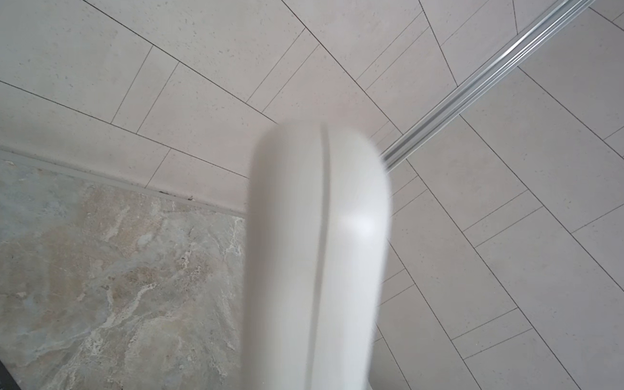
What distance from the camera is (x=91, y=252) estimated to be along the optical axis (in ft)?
1.176

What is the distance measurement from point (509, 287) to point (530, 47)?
1.415ft

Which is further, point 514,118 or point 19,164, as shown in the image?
point 514,118

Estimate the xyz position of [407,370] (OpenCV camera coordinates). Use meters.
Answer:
(0.203, 0.359, 0.705)

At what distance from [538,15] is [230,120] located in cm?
60.3

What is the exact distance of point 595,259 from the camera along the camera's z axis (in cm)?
60.2

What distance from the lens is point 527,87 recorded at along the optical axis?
71.1 centimetres

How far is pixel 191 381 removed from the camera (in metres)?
0.357

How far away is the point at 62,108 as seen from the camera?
14.96 inches

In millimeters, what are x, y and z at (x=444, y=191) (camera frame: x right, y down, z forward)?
(278, 0, 748)

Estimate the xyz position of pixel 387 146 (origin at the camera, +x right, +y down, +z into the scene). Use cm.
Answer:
(16.6, -10.0, 79.7)

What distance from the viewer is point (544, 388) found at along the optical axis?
0.590m

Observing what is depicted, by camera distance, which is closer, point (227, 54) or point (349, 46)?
point (227, 54)

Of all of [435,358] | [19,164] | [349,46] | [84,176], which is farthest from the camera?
[435,358]

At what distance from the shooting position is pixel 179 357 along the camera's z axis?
36.5 centimetres

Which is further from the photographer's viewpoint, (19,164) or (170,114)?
(170,114)

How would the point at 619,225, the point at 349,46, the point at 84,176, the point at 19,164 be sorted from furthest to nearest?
the point at 619,225, the point at 349,46, the point at 84,176, the point at 19,164

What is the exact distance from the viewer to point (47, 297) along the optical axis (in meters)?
0.289

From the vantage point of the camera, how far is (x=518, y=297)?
0.640 meters

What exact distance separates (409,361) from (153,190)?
0.625m

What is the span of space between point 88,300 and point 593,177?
794 millimetres

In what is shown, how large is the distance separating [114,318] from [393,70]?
22.66 inches

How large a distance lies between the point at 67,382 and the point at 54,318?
6.2 centimetres
